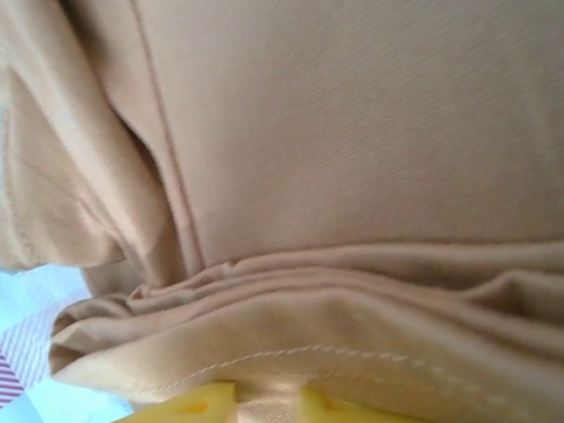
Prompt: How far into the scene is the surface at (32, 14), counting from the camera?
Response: 10.2 cm.

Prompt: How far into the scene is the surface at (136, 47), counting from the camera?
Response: 9.9 cm.

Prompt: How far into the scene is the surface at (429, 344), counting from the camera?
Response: 6.9 cm.

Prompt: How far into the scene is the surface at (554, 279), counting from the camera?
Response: 6.0 cm.

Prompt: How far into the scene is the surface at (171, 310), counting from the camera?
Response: 11.0 cm.

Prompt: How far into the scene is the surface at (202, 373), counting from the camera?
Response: 9.8 cm.

